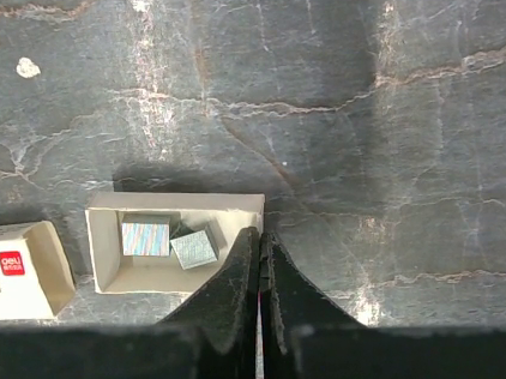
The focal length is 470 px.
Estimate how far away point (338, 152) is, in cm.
14.2
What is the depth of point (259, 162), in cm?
14.6
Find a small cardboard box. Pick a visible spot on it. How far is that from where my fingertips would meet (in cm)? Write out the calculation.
Where the fingertips would meet: pixel (258, 240), depth ≈ 14.9 cm
Small cardboard box: pixel (226, 212), depth ≈ 15.3 cm
Forward = object depth - fingertip depth = 15.3 - 14.9 = 0.4 cm
Right of the fingertips ≈ -1.1 cm
Down from the fingertips ≈ -0.9 cm
Distance = sqrt(forward^2 + right^2 + down^2) = sqrt(0.4^2 + (-1.1)^2 + (-0.9)^2) = 1.5 cm
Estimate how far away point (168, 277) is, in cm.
16.1
